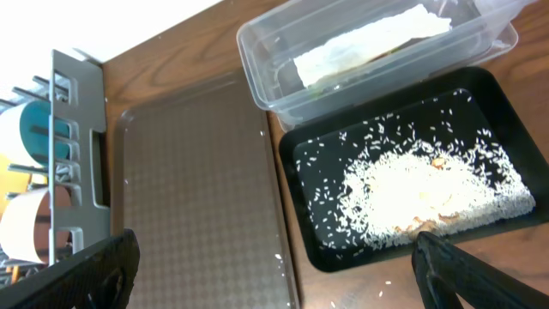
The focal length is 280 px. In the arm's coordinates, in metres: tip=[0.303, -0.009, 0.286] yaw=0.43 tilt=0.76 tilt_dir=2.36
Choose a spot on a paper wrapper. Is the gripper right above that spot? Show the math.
Paper wrapper: pixel (369, 43)
Spot straight below the gripper: (344, 238)
Error right in the picture ≈ 0.054 m
Error up in the picture ≈ 0.269 m
Picture right, in the arm's axes = (cos(yaw), sin(yaw)) = (cos(0.43), sin(0.43)) = (0.909, 0.417)
Picture up, in the arm's axes = (-sin(yaw), cos(yaw)) = (-0.417, 0.909)
Move = error right · picture right + error up · picture up = 0.054 · (0.909, 0.417) + 0.269 · (-0.417, 0.909) = (-0.063, 0.267) m
Target = tip + move = (0.303, -0.009) + (-0.063, 0.267) = (0.240, 0.258) m
Length of the move = √((-0.063)² + 0.267²) = 0.274 m
Lined up (within 0.02 m)? 0.274 ≥ 0.02, so no
